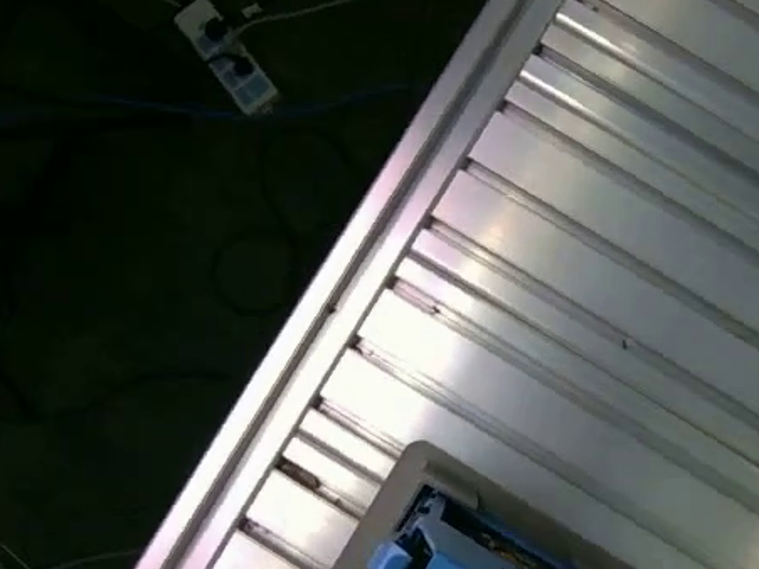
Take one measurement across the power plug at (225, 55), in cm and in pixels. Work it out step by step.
Physical size ≈ 24.1 cm
Edges: (189, 6), (267, 110)
Apparent size = √((267 − 189)² + (110 − 6)²) = 130 px
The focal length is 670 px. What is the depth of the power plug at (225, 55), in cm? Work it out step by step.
Depth = focal length × physical size ÷ apparent size = 670 × 24.1 ÷ 130 = 124.2 cm
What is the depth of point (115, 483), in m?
1.209
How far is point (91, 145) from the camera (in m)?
1.211
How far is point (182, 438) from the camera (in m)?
1.209
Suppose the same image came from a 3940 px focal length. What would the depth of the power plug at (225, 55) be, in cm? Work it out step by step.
Depth = focal length × physical size ÷ apparent size = 3940 × 24.1 ÷ 130 = 730.4 cm
